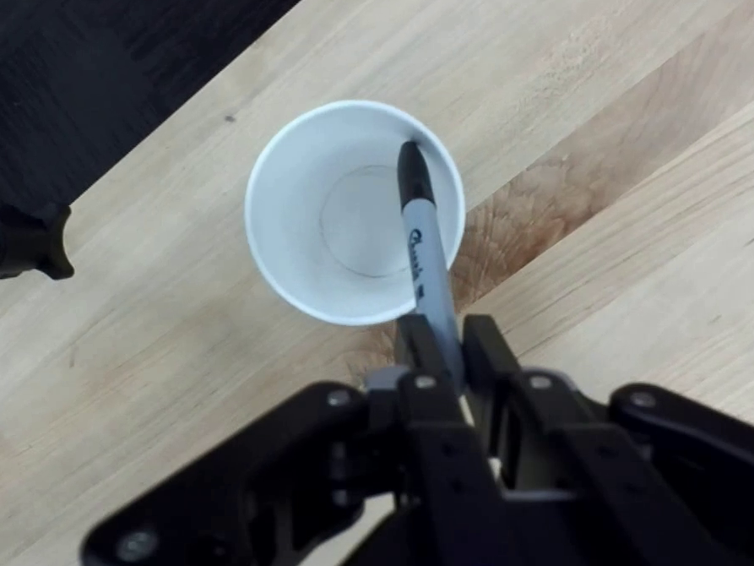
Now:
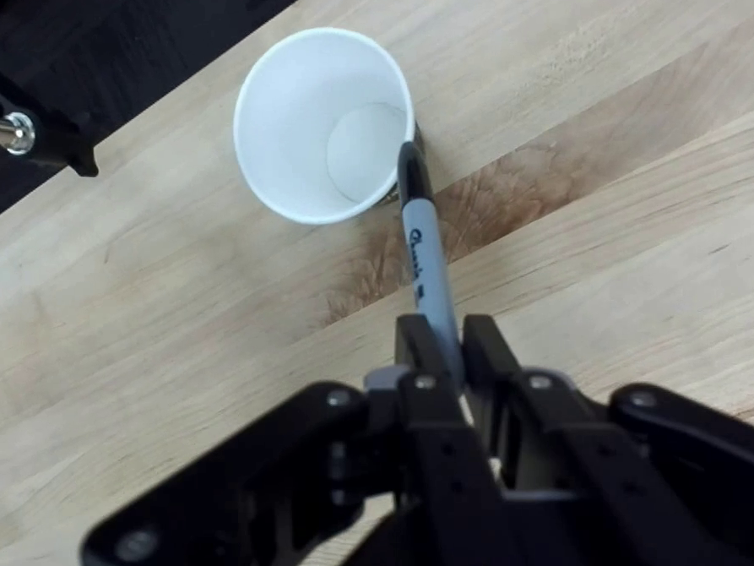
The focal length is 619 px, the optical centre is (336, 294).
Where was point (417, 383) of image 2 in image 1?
on the gripper
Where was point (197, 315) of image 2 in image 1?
[194, 407]
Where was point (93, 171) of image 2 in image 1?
[68, 272]
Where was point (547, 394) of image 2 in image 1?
on the gripper
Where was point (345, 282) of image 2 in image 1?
[364, 340]
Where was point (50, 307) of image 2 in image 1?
[8, 430]
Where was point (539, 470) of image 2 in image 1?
on the gripper
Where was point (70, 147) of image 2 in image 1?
[38, 247]
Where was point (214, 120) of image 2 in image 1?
[179, 185]
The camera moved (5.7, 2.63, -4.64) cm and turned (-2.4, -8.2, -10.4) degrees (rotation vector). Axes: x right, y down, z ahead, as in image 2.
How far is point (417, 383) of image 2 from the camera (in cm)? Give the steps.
Same point in image 1: it moves with the camera, so can't triangulate
Depth by eye ≈ 12.6 cm
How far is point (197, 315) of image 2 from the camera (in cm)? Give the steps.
Same point in image 1: (194, 407)
Lens distortion: small
Without the rotation = (194, 407) rotated by (2.4, 8.2, 10.4) degrees = (270, 359)
Parallax in x = 270 - 197 = 73 px
Pixels from centre = 270 - 336 = -66 px
Depth = (focal length × move right - pixels from centre × move ahead) / parallax = (619 × 5.7 - (-66) × (-4.64)) / 73 = (3528.3 - 306.24) / 73 = 3222.06 / 73 = 44.1 cm
